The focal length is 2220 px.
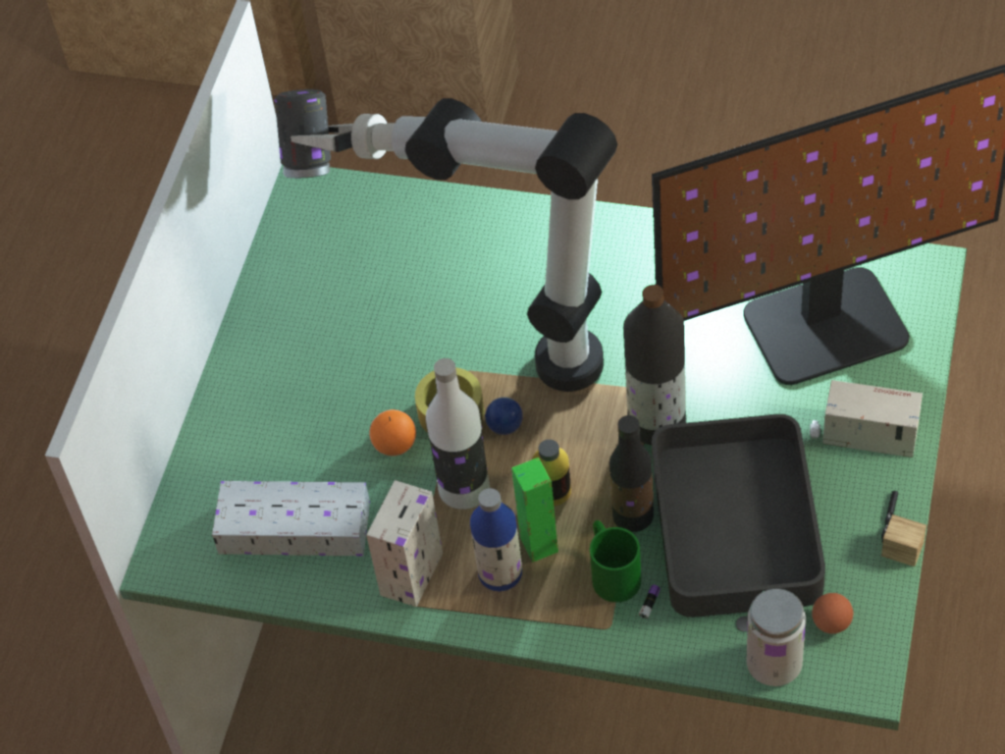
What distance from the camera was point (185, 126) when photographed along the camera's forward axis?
3276 millimetres

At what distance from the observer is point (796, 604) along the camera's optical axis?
296.2 centimetres

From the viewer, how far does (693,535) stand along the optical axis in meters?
3.21

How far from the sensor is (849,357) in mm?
3363

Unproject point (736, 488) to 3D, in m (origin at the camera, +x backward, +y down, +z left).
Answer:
(-3.247, 0.163, -0.343)

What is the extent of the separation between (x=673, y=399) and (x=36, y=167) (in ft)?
6.43

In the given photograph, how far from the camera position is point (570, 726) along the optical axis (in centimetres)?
380.3

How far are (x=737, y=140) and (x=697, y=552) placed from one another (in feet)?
5.18

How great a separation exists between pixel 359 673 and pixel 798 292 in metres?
1.06

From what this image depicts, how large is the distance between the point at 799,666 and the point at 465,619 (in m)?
0.48

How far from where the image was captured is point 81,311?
4.43 m

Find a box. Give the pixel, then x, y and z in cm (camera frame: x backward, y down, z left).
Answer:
(872,418), at (-321.1, 6.0, -53.6)

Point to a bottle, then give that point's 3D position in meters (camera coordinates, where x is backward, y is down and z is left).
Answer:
(496, 542), at (-3.069, 0.229, 0.009)

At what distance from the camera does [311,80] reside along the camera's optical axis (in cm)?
472.8

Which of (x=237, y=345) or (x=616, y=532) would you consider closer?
(x=616, y=532)

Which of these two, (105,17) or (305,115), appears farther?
(105,17)

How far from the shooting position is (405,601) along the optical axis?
10.391 ft

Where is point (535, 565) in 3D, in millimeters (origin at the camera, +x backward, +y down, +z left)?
(-3196, 271, -47)

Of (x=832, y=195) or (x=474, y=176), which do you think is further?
(x=474, y=176)
